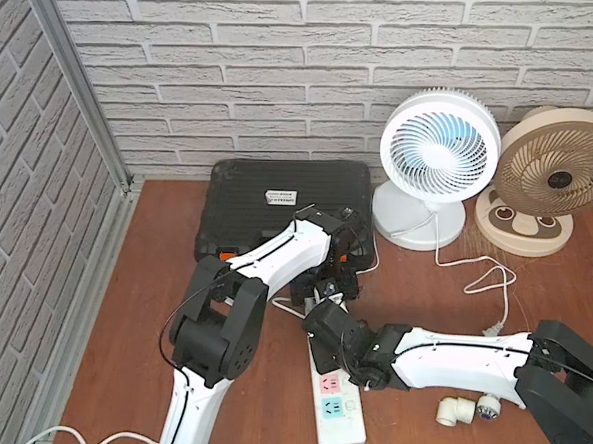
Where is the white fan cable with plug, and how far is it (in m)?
(496, 328), 0.937 m
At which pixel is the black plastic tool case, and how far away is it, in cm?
(242, 201), 108.1 cm
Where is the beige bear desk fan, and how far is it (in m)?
(555, 166), 0.923 m
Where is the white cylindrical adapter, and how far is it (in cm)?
(450, 411), 84.7 cm
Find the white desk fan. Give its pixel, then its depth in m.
(435, 157), 0.934 m
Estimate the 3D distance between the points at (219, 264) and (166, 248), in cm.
53.5
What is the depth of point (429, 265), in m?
1.076
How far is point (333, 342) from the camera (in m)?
0.701
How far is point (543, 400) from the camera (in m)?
0.471
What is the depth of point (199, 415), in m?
0.608
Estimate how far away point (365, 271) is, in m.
1.057
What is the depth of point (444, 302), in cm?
102.0
